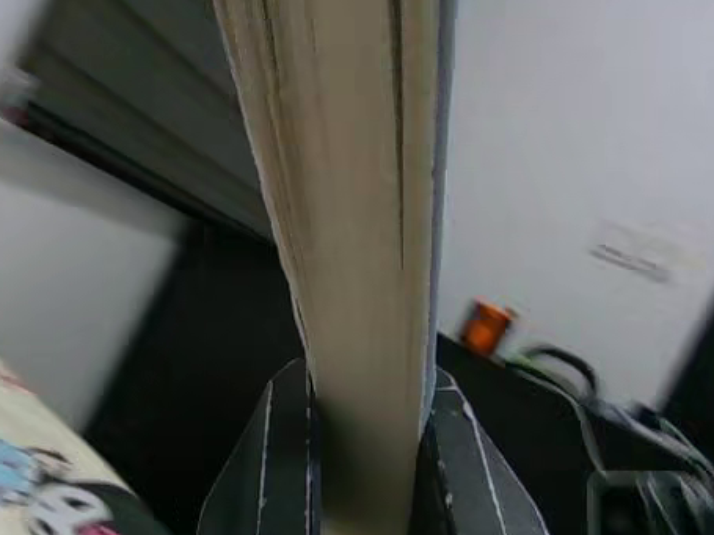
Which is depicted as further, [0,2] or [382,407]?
[0,2]

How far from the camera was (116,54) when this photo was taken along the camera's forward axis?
0.956m

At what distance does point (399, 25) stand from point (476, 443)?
4.9 cm

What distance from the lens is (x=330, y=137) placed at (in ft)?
0.226

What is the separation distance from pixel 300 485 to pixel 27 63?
0.968m

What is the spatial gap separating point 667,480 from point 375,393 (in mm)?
261

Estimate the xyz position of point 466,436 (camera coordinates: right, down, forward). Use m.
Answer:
(0.014, 0.021, 0.080)

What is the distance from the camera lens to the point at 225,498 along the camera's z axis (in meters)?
0.071

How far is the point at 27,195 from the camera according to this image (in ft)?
3.190

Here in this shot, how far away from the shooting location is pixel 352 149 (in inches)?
2.70

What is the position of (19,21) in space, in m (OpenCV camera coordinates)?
(-0.470, -0.344, 0.867)

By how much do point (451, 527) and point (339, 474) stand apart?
2.2 cm

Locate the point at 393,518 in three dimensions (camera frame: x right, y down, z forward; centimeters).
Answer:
(0.5, 3.4, 8.6)

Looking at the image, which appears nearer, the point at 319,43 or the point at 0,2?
the point at 319,43

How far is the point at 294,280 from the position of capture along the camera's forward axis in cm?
7.7

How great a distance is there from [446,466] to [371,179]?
3.5 centimetres

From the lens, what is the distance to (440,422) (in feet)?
0.267

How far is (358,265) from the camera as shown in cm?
7.3

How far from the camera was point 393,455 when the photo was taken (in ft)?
0.271
